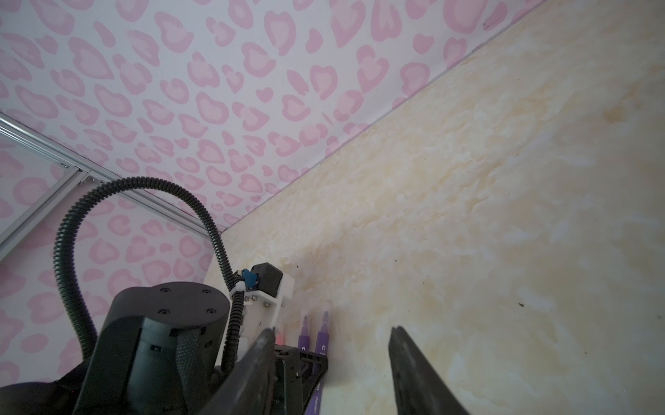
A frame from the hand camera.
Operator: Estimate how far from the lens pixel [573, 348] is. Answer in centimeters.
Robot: Approx. 17.1 cm
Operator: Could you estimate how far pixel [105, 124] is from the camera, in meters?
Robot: Approx. 0.569 m
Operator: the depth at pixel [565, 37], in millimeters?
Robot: Approx. 301 mm
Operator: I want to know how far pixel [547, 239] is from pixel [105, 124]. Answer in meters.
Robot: Approx. 0.858 m
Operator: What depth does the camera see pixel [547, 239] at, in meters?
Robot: Approx. 0.212 m
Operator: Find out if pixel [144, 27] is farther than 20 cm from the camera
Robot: Yes
